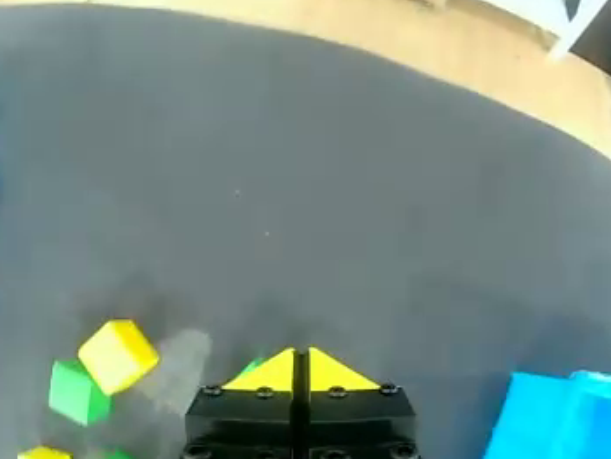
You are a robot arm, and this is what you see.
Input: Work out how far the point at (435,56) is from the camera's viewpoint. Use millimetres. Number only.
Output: 1112
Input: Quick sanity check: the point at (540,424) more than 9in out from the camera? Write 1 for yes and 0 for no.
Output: 0
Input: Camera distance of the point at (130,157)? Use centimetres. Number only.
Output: 23.1
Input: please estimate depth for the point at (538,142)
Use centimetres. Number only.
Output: 22.5
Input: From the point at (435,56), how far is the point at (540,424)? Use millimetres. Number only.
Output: 1236
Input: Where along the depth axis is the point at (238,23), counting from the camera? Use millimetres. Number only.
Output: 256
